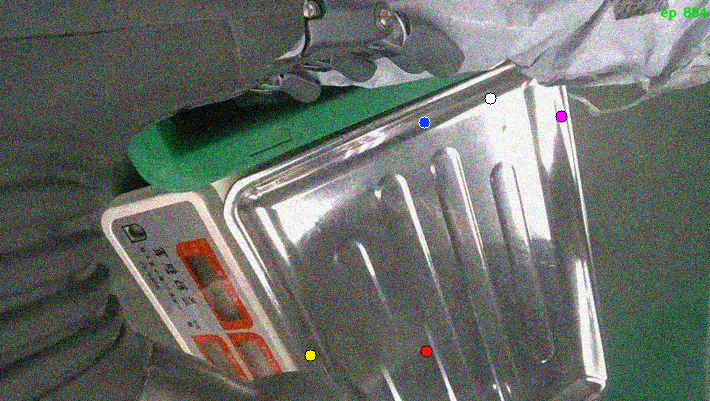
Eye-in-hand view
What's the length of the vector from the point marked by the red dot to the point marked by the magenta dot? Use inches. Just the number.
6.8
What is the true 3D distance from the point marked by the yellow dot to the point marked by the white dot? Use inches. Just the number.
7.1
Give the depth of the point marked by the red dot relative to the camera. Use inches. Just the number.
9.6
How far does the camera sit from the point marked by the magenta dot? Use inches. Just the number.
9.1
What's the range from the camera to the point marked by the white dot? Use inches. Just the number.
8.6
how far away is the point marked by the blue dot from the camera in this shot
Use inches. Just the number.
8.0
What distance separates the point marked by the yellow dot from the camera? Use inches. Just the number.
8.2
